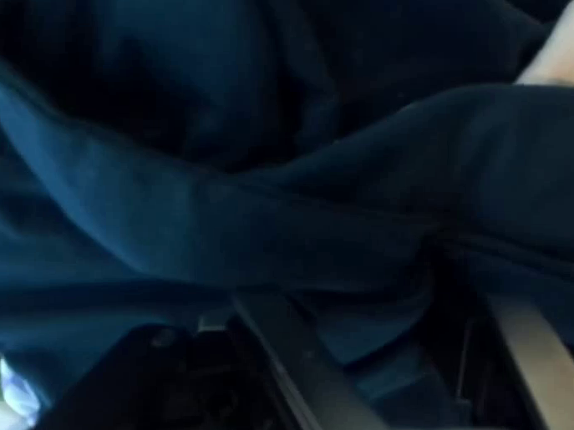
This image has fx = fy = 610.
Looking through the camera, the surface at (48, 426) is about nine centimetres away.
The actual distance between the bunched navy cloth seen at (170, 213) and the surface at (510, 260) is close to seven centimetres.
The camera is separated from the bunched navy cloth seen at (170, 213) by eleven centimetres.
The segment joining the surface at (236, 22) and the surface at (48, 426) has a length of eight centimetres.
